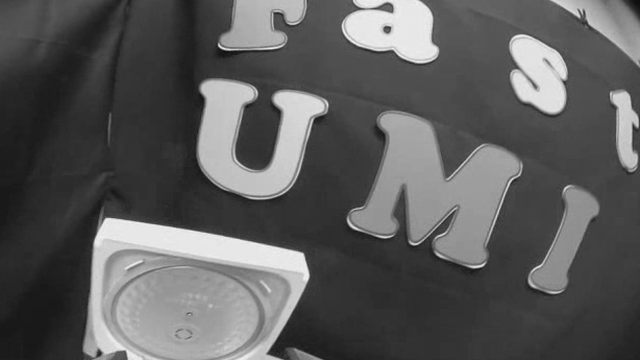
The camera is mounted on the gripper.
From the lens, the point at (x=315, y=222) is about 75.5 centimetres away.
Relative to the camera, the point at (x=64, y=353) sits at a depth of 77.7 centimetres.
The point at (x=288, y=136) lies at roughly 76.6 centimetres from the camera.
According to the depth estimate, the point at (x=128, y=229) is 30.0 centimetres from the camera.
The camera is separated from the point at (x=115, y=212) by 87.1 centimetres.
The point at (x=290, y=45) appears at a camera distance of 78.3 centimetres.
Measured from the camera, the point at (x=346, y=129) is 74.8 centimetres away.
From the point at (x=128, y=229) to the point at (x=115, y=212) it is 71.1 centimetres.
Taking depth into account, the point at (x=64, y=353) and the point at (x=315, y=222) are 105.8 centimetres apart.
